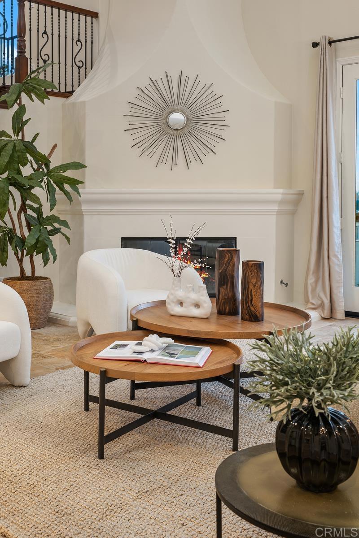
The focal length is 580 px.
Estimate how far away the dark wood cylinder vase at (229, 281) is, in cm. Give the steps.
Edge pixels: (227, 248), (227, 315)
True size ≈ 40.9 cm
Apparent size = 315 - 248 = 67 px
Distance from the camera = focal length · true size / apparent size = 580 · 40.9 / 67 = 354.1 cm
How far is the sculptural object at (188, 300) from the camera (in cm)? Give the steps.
Edge pixels: (165, 302), (211, 302)
True size ≈ 27.1 cm
Apparent size = 211 - 165 = 46 px
Distance from the camera = focal length · true size / apparent size = 580 · 27.1 / 46 = 341.7 cm
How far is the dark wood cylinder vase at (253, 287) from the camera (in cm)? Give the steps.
Edge pixels: (252, 260), (252, 321)
True size ≈ 35.2 cm
Apparent size = 321 - 260 = 61 px
Distance from the camera = focal length · true size / apparent size = 580 · 35.2 / 61 = 334.7 cm
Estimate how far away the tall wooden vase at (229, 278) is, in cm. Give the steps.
Edge pixels: (227, 248), (228, 315)
True size ≈ 40.9 cm
Apparent size = √((228 - 227)² + (315 - 248)²) = 67 px
Distance from the camera = focal length · true size / apparent size = 580 · 40.9 / 67 = 354.1 cm
